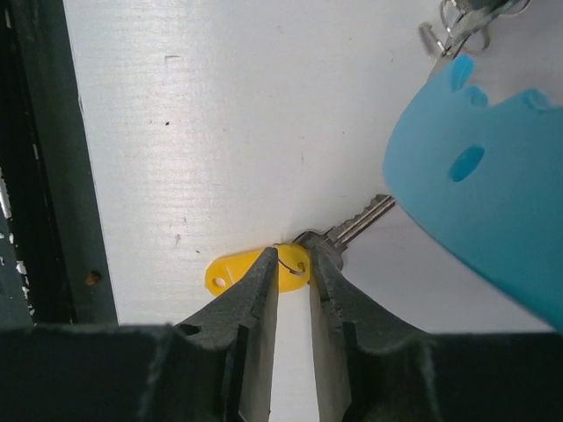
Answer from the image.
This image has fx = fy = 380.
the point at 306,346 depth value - 18 cm
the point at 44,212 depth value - 19 cm
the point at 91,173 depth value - 18 cm
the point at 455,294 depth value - 16 cm
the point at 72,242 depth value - 19 cm
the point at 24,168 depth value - 18 cm
